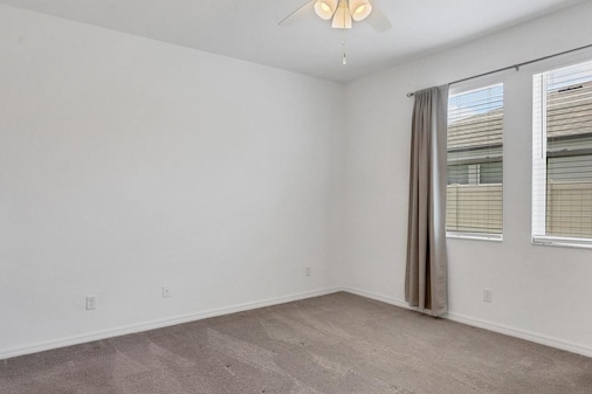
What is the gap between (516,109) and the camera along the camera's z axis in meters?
3.40

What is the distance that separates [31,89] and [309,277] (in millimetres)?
3390

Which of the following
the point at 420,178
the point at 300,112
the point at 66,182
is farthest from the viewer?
the point at 300,112

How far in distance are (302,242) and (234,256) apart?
94 centimetres

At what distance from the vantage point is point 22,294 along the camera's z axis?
2.98m

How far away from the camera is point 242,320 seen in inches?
150

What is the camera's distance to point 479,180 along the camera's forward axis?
12.2 ft

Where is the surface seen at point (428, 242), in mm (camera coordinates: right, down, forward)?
(1345, 463, 3919)

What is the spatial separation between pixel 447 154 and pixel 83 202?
343 cm

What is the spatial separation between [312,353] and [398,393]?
2.63 ft

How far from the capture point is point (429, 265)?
3.92 m

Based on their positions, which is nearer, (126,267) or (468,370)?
(468,370)

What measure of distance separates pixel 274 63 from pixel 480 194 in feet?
8.37

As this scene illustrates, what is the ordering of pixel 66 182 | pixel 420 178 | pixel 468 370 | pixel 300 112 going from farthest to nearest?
pixel 300 112 > pixel 420 178 > pixel 66 182 > pixel 468 370

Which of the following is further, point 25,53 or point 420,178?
point 420,178

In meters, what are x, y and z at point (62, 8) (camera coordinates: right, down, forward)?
(-1.82, -1.47, 3.03)

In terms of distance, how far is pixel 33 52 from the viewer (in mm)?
3068

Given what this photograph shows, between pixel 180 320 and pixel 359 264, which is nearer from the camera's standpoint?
pixel 180 320

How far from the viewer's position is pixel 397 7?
302 centimetres

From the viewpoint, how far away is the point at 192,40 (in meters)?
3.66

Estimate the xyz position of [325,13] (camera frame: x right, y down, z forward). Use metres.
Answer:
(0.19, -1.16, 2.47)

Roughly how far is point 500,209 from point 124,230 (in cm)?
340

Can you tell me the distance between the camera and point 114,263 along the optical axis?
3.39 meters
